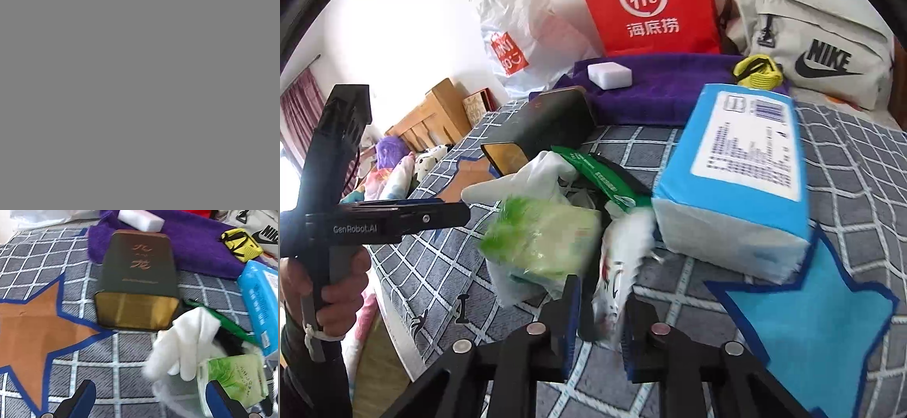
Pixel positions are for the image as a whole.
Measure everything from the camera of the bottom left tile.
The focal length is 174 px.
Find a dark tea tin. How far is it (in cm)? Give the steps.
Position in the image: (136, 282)
Endpoints: (98, 278), (178, 283)
Size in pixels = sqrt((178 - 98)^2 + (283 - 278)^2) = 80 px
True size: about 7.5 cm
Depth = focal length * true size / size in pixels = 174 * 7.5 / 80 = 16.3 cm
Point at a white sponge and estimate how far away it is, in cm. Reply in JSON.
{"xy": [140, 220], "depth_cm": 27.0}
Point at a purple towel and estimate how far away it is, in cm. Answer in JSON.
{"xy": [182, 237], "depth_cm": 32.1}
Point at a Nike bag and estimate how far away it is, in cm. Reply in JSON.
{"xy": [264, 226], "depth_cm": 33.8}
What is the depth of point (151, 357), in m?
0.138
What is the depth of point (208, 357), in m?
0.160
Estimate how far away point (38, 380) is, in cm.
14.6
